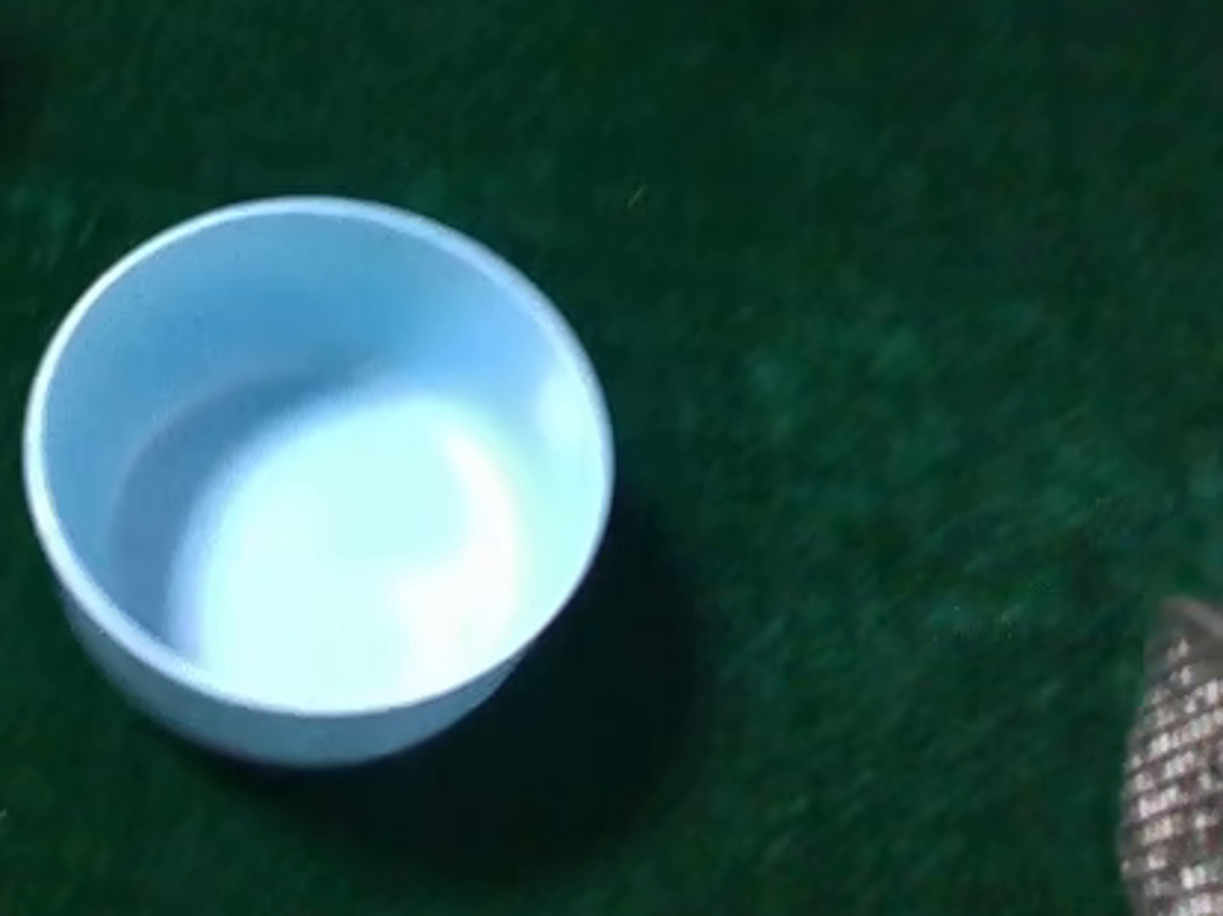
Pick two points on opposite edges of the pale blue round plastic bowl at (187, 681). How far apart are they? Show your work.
True size ≈ 11.5 cm
Opposite edges: (110, 270), (512, 672)
Size in pixels = √((512 − 110)² + (672 − 270)²) = 569 px
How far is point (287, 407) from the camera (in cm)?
41.0
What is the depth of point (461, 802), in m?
0.368
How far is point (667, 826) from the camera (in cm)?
37.1
